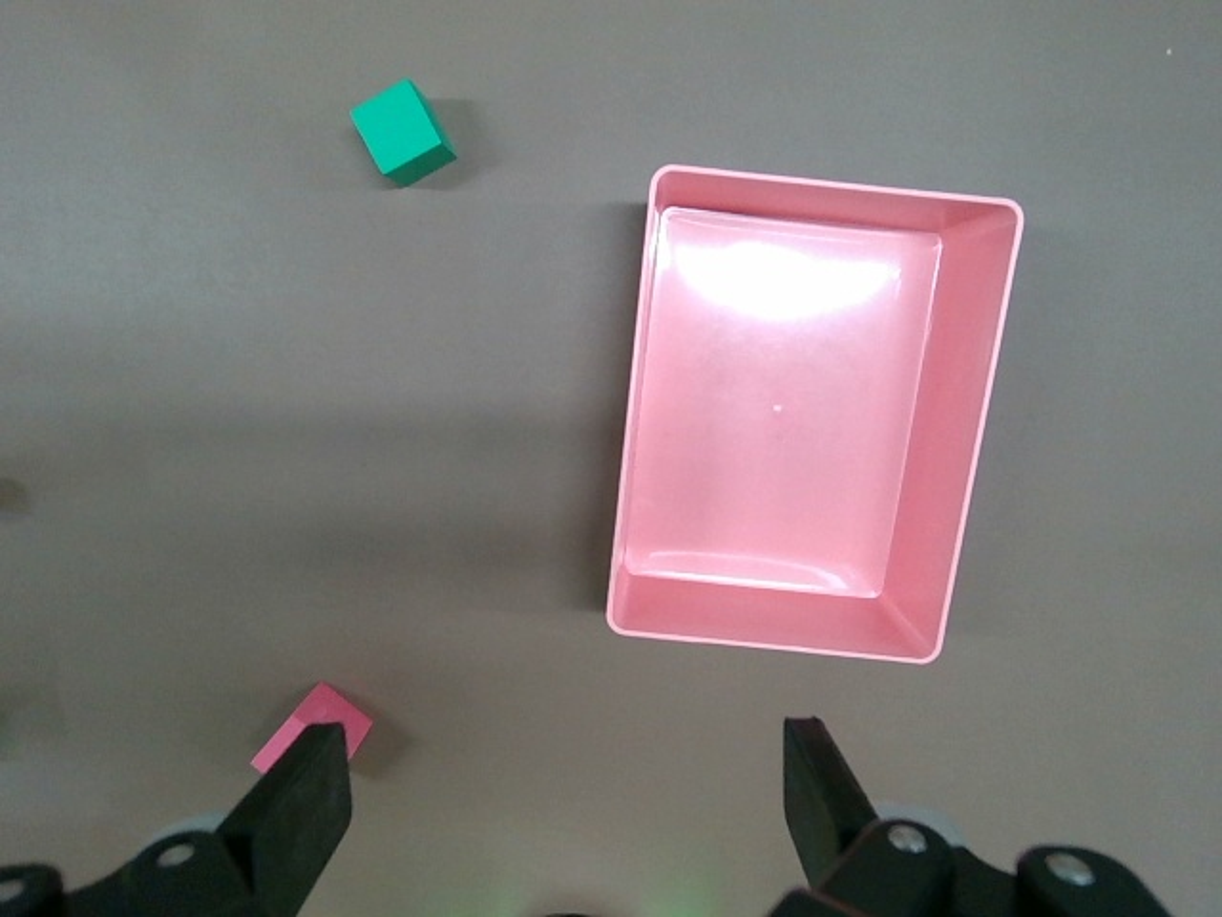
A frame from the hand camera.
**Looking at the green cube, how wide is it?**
I'd estimate 2.1 inches.

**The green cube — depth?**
The green cube sits about 20.6 inches away.

